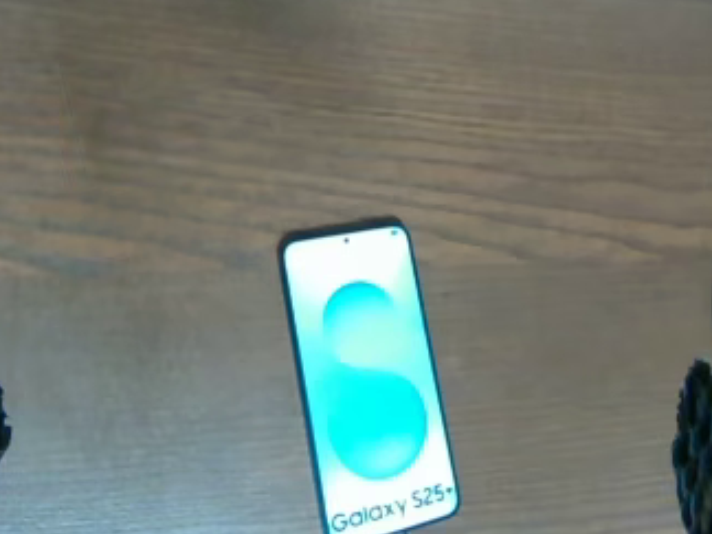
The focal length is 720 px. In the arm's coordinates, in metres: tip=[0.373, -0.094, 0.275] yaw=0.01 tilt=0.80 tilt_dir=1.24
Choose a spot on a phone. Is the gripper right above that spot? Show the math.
Phone: pixel (372, 401)
Spot straight below the gripper: (151, 382)
Gap right in the picture ~ 0.112 m
Gap up in the picture ~ -0.009 m
Picture right, in the arm's axes = (cos(yaw), sin(yaw)) = (cos(0.01), sin(0.01)) = (1.000, 0.010)
Picture up, in the arm's axes = (-sin(yaw), cos(yaw)) = (-0.010, 1.000)
Move = gap right * picture right + gap up * picture up = 0.112 * (1.000, 0.010) + (-0.009) * (-0.010, 1.000) = (0.112, -0.008) m
Target = tip + move = (0.373, -0.094) + (0.112, -0.008) = (0.485, -0.102) m
Length of the move = sqrt(0.112**2 + (-0.008)**2) = 0.112 m
Lined up (within 0.02 m)? 0.112 >= 0.02, so no
